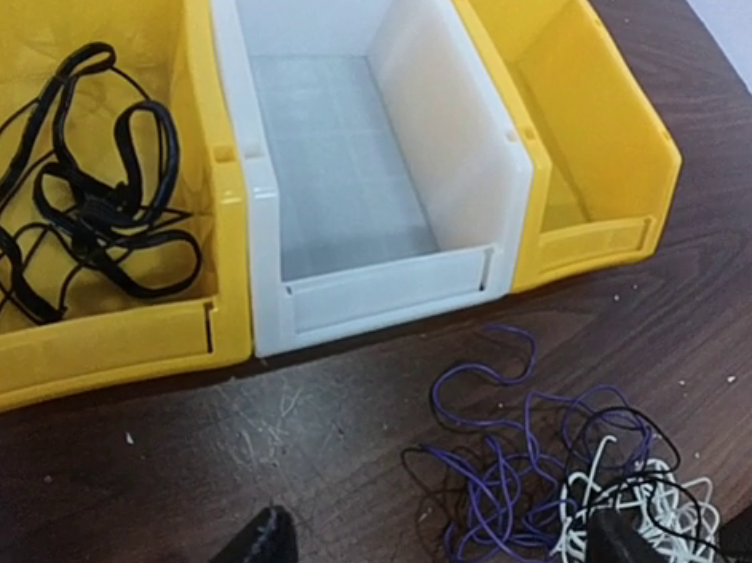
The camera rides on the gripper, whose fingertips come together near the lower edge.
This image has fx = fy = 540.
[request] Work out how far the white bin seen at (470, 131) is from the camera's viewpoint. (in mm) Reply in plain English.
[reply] It's about 240 mm away.
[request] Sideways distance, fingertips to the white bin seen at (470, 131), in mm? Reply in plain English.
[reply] It's 13 mm to the right.
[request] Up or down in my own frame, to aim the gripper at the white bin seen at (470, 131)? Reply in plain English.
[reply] You'd move up.
